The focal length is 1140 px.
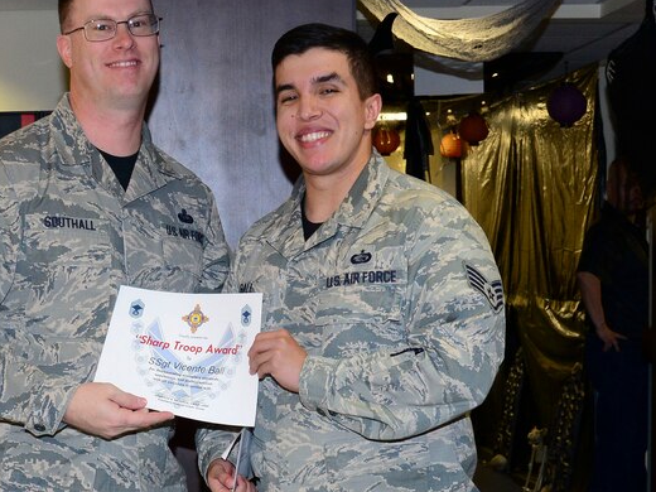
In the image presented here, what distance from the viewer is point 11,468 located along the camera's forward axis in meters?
2.19

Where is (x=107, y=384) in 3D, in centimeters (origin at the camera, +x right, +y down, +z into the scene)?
(-41, 26, 212)

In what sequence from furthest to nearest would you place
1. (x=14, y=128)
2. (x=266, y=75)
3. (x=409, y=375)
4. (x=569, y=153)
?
1. (x=569, y=153)
2. (x=14, y=128)
3. (x=266, y=75)
4. (x=409, y=375)

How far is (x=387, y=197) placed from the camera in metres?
2.18

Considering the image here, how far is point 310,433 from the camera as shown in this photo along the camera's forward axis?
6.91 feet

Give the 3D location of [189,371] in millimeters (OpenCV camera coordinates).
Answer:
(-260, 236, 2148)

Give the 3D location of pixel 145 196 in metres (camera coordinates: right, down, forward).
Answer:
(-0.38, -0.10, 2.38)

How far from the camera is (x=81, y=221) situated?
2282 mm

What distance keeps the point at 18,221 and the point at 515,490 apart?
5.87m

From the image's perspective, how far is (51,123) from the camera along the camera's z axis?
2358 millimetres

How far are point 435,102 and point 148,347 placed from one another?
6.65 meters

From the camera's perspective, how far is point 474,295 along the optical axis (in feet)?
6.66

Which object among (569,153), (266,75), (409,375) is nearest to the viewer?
(409,375)

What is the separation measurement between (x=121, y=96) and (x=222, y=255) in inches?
16.7

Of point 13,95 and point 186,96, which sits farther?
point 13,95

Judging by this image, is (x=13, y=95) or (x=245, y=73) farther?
(x=13, y=95)

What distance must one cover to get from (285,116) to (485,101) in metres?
6.40

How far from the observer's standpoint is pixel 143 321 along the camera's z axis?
2.17m

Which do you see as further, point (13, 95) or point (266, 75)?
point (13, 95)

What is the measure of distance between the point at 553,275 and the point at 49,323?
230 inches

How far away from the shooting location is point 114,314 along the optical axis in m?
2.16

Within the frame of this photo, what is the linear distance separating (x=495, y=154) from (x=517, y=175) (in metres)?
0.43

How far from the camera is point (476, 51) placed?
5121 mm
